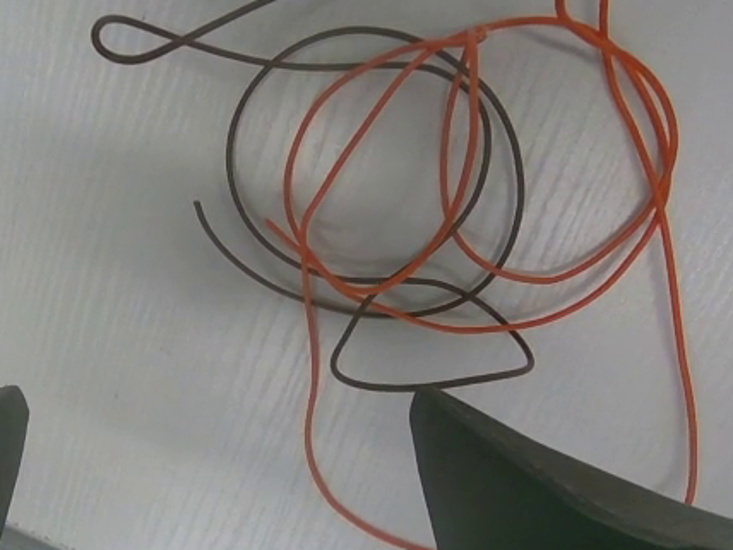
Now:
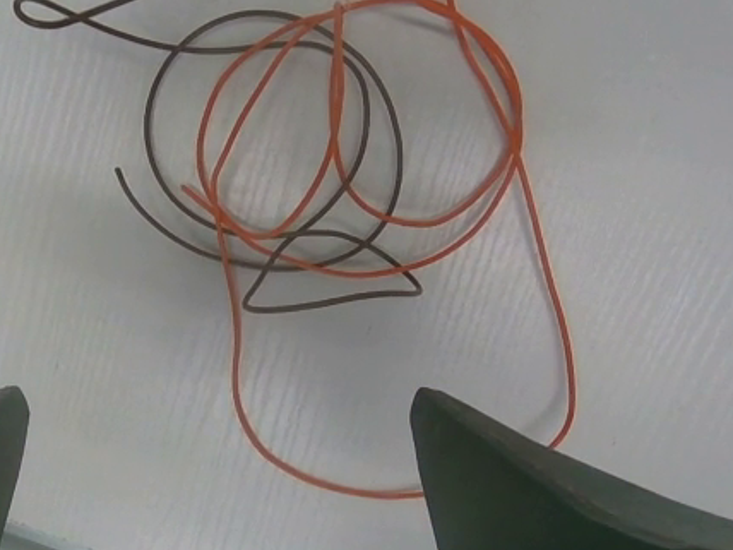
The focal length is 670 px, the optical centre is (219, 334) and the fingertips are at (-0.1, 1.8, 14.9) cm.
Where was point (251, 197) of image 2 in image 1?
[343, 235]
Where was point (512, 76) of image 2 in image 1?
[667, 116]
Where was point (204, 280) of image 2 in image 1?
[282, 320]
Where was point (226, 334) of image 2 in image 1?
[303, 380]
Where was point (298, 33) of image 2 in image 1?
[418, 58]
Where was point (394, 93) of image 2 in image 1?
[521, 129]
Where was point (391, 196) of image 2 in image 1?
[504, 246]
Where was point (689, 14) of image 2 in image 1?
out of view
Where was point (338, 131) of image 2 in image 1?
[451, 168]
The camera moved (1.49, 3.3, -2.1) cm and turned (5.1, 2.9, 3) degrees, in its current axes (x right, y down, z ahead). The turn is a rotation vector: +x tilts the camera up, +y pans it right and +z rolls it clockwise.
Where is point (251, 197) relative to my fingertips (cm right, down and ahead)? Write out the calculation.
In image 1: (343, 235)
Lens distortion: small
With the camera's turn undone = (343, 235) rotated by (-5.1, -2.9, -3) degrees = (304, 290)
Shift in y = 290 - 197 = 93 px
Pixels from centre = 290 - 334 = -44 px
Depth = (focal length * move down - pixels from centre * move ahead) / shift = (670 * 3.3 - (-44) * (-2.1)) / 93 = (2211 - 92.4) / 93 = 2118.6 / 93 = 22.8 cm
Right of the camera = (x - centre x) * depth / focal length = (251 - 219) * 22.8 / 670 = 1.1 cm
Down from the camera = (y - centre y) * depth / focal length = (197 - 334) * 22.8 / 670 = -4.7 cm
From the fingertips = (right, down, depth) - fingertips = (1.1, -4.7, 22.8) - (-0.1, 1.8, 14.9) = (1.2, -6.5, 7.9) cm
If I closed now, would that point be between the fingertips? no
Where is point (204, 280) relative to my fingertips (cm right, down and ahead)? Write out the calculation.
In image 1: (282, 320)
Lens distortion: small
With the camera's turn undone = (282, 320) rotated by (-5.1, -2.9, -3) degrees = (249, 377)
Shift in y = 377 - 280 = 97 px
Pixels from centre = 377 - 334 = 43 px
Depth = (focal length * move down - pixels from centre * move ahead) / shift = (670 * 3.3 - 43 * (-2.1)) / 97 = (2211 - (-90.3)) / 97 = 2301.3 / 97 = 23.7 cm
Right of the camera = (x - centre x) * depth / focal length = (204 - 219) * 23.7 / 670 = -0.5 cm
Down from the camera = (y - centre y) * depth / focal length = (280 - 334) * 23.7 / 670 = -1.9 cm
From the fingertips = (right, down, depth) - fingertips = (-0.5, -1.9, 23.7) - (-0.1, 1.8, 14.9) = (-0.4, -3.7, 8.8) cm
If I closed now, would that point be between the fingertips? no
